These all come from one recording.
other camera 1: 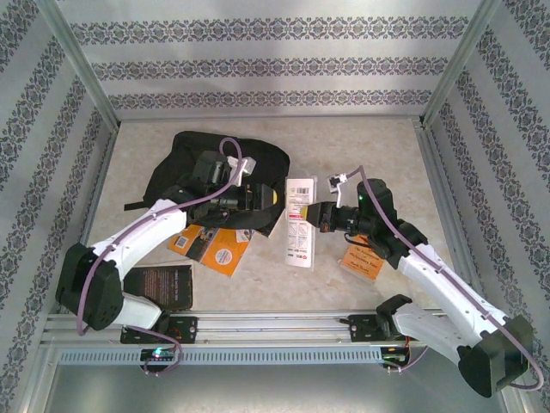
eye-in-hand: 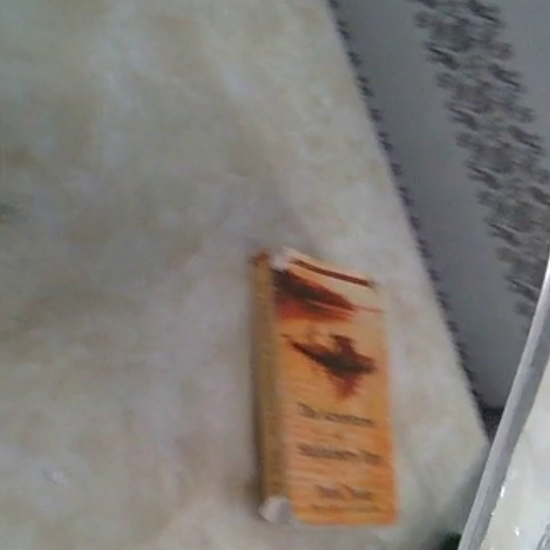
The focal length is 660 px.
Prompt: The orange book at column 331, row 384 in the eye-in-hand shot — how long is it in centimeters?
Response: approx. 17.2 cm

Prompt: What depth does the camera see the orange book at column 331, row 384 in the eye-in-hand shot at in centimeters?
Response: approx. 42.5 cm

